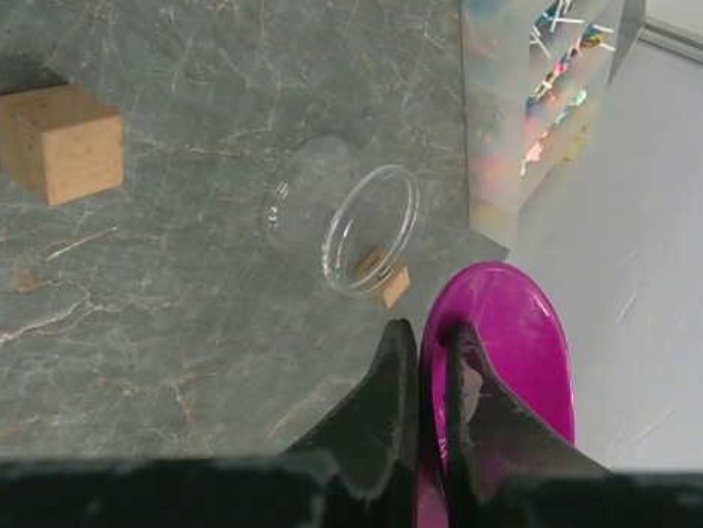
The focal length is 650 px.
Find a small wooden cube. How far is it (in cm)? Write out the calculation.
Position in the image: (58, 128)
Edges: (52, 87), (69, 199)
Span in pixels = sqrt((69 - 52)^2 + (199 - 87)^2) = 113 px
Real span ≈ 4.1 cm
Distance from the camera = focal length * real span / span in pixels = 650 * 4.1 / 113 = 23.6 cm
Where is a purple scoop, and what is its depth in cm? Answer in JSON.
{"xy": [492, 297], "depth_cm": 14.3}
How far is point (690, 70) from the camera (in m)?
0.908
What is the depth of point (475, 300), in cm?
13.9
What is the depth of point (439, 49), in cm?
46.2
